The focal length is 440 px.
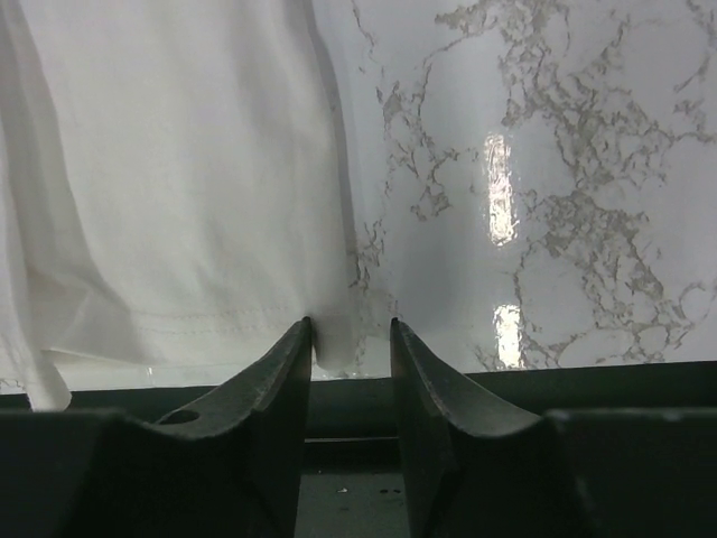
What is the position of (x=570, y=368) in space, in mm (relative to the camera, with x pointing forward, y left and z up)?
(147, -72, -33)

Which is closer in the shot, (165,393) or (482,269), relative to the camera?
(482,269)

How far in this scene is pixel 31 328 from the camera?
0.15 meters

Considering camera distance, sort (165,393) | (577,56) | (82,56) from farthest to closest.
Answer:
1. (165,393)
2. (82,56)
3. (577,56)

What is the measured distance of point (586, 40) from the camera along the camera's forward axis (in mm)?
119

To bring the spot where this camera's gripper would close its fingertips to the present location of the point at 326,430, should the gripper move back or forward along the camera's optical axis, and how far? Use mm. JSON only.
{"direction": "forward", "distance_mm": 21}

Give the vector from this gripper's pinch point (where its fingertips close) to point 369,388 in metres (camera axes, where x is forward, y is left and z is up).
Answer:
(0.012, -0.007, -0.023)

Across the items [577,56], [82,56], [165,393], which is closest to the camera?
[577,56]

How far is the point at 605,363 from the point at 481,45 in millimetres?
108

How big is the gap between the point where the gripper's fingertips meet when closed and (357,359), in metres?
0.01

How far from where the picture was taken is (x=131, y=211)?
15.1 centimetres

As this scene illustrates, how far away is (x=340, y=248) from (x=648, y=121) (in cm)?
9.7

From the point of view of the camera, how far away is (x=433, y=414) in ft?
0.24

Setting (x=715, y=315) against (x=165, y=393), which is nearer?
(x=715, y=315)

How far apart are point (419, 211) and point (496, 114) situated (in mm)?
36

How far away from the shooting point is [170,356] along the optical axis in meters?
0.16

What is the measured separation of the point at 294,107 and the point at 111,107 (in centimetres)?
6.3

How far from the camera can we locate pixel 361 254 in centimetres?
14.7

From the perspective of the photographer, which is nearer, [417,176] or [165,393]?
[417,176]

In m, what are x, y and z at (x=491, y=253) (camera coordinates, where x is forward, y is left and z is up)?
(0.140, -0.043, 0.005)

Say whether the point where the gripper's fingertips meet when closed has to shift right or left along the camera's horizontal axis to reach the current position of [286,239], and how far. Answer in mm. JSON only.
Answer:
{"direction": "left", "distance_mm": 21}

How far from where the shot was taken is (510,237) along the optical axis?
0.14 meters

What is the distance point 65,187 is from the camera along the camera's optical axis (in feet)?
0.50

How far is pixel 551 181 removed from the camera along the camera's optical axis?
0.13 m

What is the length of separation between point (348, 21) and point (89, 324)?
0.14 m

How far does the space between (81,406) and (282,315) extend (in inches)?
4.16

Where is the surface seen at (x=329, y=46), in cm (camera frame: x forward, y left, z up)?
(13.0, 0.8, 6.6)
